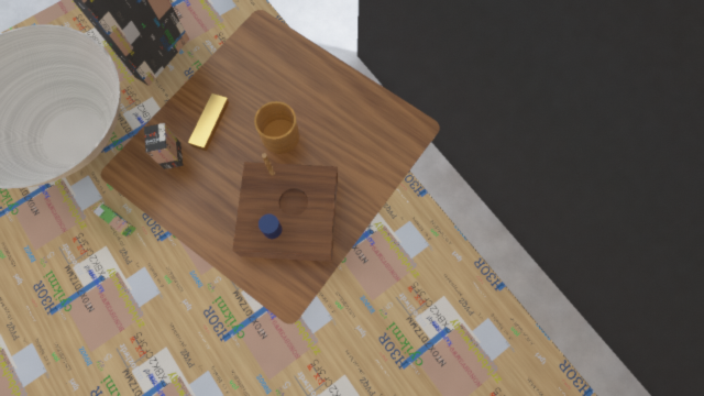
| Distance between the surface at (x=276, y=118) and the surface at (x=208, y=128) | 9 centimetres |
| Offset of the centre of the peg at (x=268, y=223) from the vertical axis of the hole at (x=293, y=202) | 4 centimetres |
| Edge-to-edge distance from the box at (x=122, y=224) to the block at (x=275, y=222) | 14 centimetres |
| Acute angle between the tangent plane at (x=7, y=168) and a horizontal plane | 54 deg |
